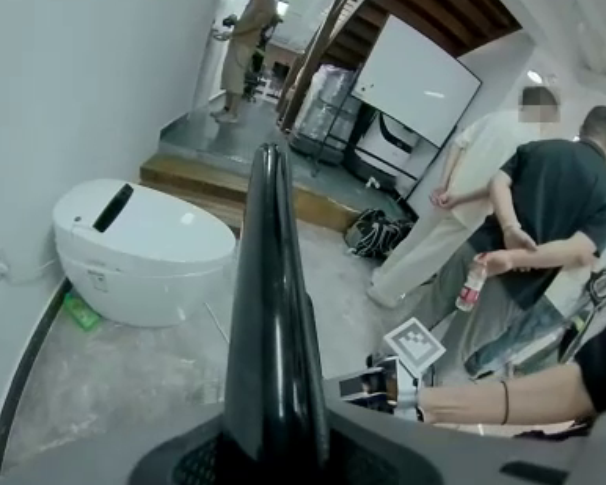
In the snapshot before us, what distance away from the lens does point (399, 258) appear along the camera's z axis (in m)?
1.777

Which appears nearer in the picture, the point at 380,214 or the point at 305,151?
the point at 380,214

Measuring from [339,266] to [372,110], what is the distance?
2.249m

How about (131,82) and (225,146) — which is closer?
(131,82)

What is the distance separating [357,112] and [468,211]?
2.160 m

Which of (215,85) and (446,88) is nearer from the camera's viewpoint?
(446,88)

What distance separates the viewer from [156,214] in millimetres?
823

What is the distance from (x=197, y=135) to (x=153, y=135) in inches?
25.48

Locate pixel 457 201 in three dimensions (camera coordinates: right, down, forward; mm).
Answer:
(886, -254, 1266)

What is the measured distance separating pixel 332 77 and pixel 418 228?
2.111 metres

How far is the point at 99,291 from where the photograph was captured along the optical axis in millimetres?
685

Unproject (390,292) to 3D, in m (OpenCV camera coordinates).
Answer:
(0.660, 0.365, 1.715)

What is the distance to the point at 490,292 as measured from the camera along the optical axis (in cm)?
83.0

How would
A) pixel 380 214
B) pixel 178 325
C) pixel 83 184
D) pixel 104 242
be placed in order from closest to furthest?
pixel 104 242, pixel 83 184, pixel 178 325, pixel 380 214

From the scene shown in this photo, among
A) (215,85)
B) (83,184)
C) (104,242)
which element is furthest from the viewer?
(215,85)

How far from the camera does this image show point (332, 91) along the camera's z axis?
104.19 inches

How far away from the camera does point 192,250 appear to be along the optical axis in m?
0.789

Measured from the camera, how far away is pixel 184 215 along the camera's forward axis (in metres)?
0.903

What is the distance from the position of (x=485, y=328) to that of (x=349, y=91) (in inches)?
93.35

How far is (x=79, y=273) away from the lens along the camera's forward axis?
62.8cm

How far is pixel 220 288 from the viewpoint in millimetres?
1290

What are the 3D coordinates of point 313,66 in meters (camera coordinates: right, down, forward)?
(0.195, -2.641, 3.232)

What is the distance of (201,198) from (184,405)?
1.457m
